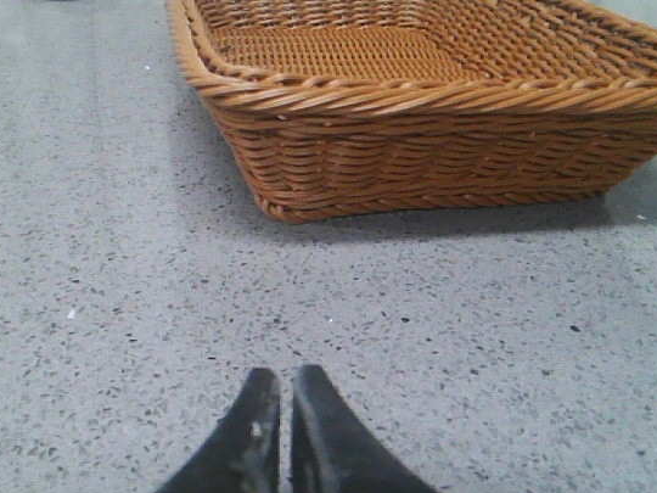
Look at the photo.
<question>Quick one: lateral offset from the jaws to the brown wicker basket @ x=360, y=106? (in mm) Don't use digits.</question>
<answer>right: twenty-eight millimetres</answer>
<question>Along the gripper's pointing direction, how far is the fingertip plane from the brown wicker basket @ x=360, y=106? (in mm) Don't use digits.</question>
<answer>one hundred ten millimetres</answer>
